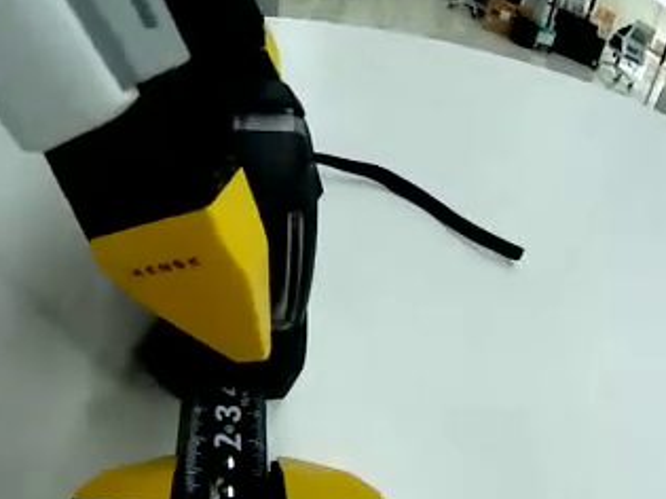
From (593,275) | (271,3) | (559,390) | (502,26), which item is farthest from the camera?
(502,26)

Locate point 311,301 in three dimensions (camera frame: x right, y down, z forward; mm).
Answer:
(-8, 21, 181)

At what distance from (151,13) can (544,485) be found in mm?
185

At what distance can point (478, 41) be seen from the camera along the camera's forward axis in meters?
3.545

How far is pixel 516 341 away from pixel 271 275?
0.420ft

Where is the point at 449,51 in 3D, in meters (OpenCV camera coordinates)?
(0.149, -0.232, 0.489)

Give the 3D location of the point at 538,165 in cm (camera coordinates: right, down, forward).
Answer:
(16.2, -6.3, 31.8)

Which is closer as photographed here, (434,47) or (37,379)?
(37,379)

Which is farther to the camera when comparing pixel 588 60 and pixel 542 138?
pixel 588 60

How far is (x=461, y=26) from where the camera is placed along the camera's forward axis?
3.852m

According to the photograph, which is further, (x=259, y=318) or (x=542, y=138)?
(x=542, y=138)

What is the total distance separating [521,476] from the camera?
0.141 meters

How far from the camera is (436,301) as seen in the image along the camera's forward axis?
0.195m

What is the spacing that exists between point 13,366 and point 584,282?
11.03 inches

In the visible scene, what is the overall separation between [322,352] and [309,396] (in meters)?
0.020

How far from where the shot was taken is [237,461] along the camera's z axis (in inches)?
4.39

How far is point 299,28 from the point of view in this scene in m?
0.443

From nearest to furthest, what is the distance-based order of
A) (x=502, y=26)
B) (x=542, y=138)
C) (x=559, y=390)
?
(x=559, y=390)
(x=542, y=138)
(x=502, y=26)

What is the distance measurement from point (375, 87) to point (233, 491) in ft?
1.061

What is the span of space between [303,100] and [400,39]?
0.797 ft

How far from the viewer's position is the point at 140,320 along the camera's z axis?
0.155m

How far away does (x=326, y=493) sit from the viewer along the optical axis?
8.7 cm

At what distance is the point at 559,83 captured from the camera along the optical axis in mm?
526
